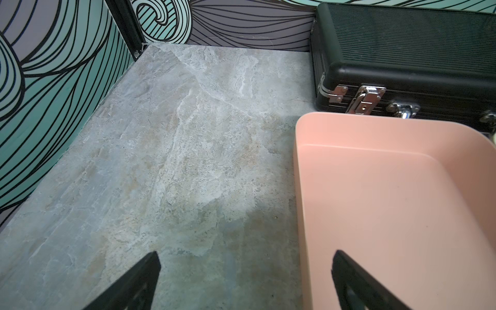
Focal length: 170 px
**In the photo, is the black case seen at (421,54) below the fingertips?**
Nope.

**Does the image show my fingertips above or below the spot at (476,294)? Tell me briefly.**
In the image, the fingertips are above the spot at (476,294).

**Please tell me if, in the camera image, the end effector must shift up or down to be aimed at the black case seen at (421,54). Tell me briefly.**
That's a move up.

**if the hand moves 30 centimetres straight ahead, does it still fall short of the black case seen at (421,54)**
Nope.

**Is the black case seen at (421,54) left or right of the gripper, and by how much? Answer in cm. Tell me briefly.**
That's 21.2 centimetres to the right.

